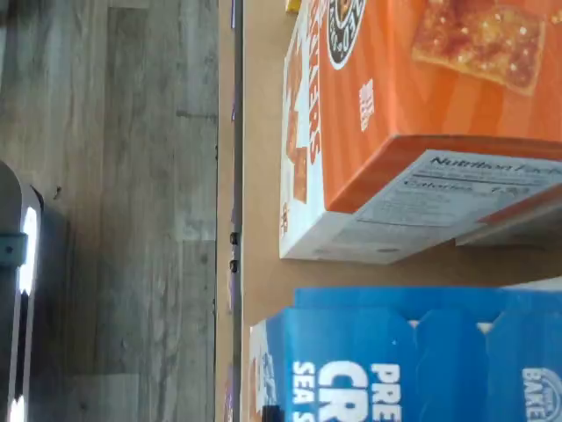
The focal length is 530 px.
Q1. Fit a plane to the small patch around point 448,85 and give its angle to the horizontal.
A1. about 5°

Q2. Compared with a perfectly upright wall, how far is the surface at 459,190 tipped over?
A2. about 0°

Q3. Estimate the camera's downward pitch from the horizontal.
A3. about 75°

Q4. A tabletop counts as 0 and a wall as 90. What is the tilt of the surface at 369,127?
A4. about 87°

